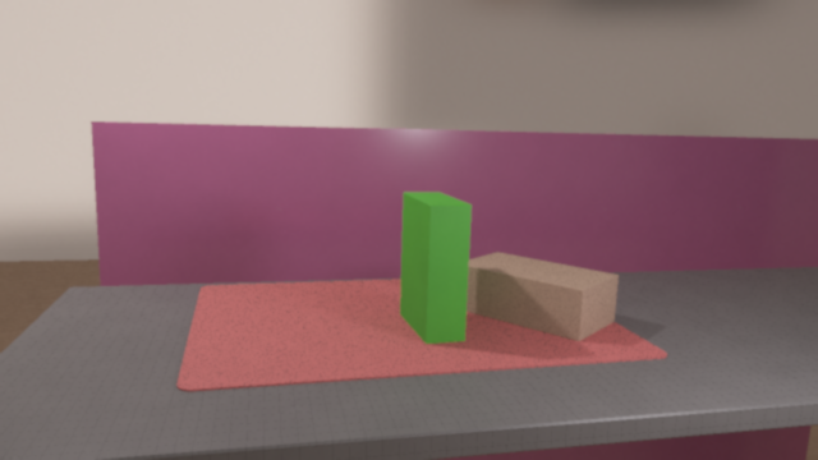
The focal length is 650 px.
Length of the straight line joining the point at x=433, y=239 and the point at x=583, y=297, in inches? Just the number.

8.3

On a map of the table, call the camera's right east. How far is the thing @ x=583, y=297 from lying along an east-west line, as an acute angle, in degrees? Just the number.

40

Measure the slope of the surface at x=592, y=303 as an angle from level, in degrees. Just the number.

90

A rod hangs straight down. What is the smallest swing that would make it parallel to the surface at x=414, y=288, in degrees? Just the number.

0

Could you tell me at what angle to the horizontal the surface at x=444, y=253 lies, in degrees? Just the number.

90

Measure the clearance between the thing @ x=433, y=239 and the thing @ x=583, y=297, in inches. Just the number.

1.5

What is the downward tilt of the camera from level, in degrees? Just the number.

10

